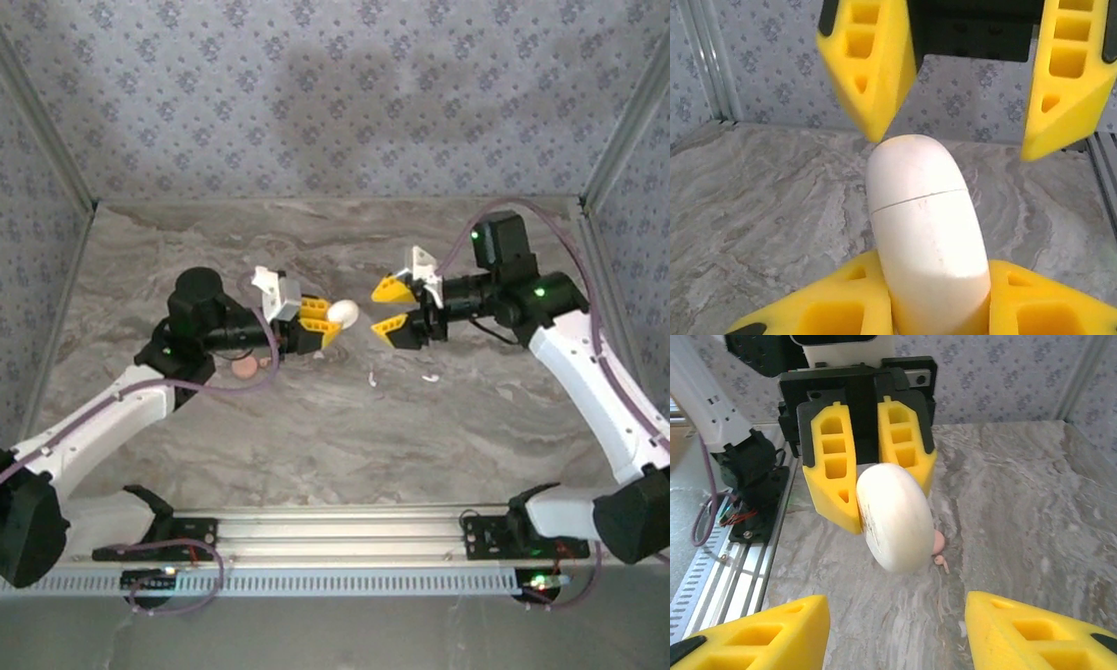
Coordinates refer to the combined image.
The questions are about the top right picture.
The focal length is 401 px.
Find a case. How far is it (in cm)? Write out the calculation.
Position in the image: (928, 236)
Endpoints: (880, 258), (981, 233)
Span in the image = √((981 − 880)² + (258 − 233)²) = 104 px
Physical span ≈ 1.9 cm
Depth = focal length × physical span ÷ span in the image = 401 × 1.9 ÷ 104 = 7.3 cm
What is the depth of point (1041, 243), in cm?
50.2
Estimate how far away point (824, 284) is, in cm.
7.5
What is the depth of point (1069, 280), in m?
0.45
